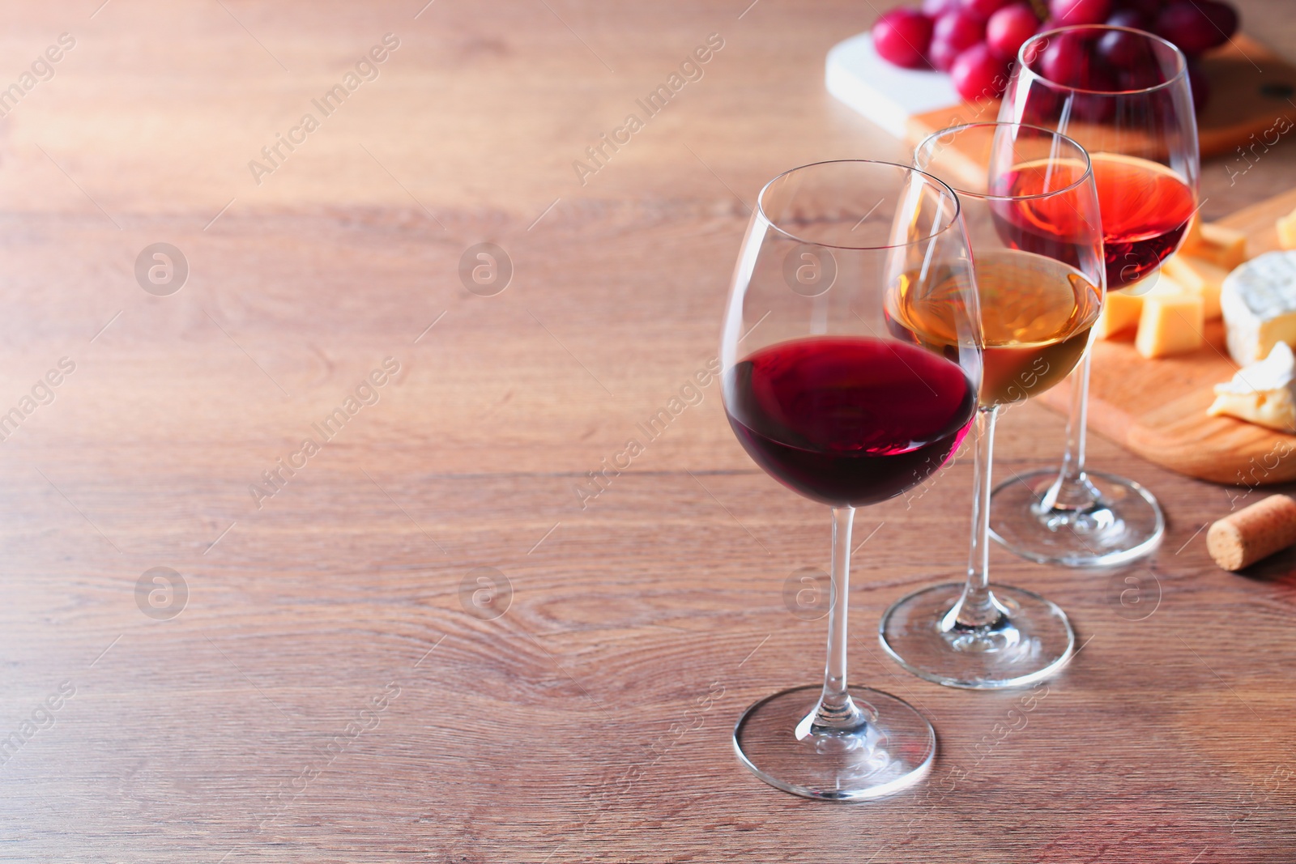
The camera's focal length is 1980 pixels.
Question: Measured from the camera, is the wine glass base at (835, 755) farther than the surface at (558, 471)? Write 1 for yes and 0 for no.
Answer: 0

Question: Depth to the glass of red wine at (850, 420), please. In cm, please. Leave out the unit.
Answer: 62.7

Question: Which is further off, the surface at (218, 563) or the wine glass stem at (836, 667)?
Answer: surface at (218, 563)

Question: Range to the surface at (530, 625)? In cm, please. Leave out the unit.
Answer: 76.2

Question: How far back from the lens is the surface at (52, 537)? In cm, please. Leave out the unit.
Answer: 81.8

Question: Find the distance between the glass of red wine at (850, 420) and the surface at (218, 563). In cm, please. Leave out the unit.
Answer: 30.0

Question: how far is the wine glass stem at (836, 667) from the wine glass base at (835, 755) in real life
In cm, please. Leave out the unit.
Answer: 3.1

